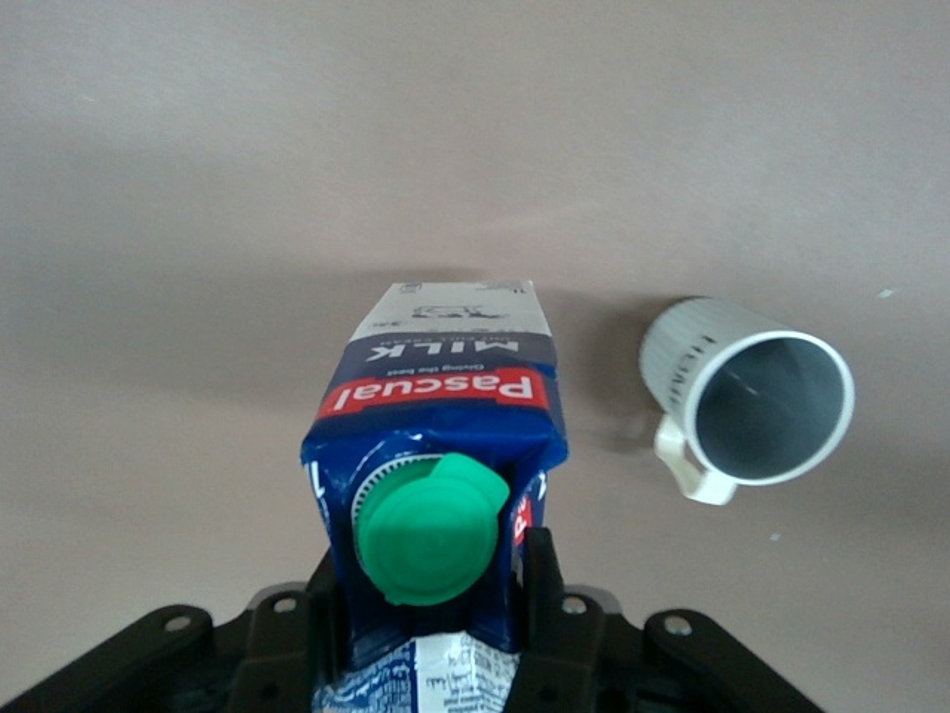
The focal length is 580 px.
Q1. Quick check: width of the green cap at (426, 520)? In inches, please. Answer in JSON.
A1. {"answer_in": 1.3}

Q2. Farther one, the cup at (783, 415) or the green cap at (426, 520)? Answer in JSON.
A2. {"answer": "cup"}

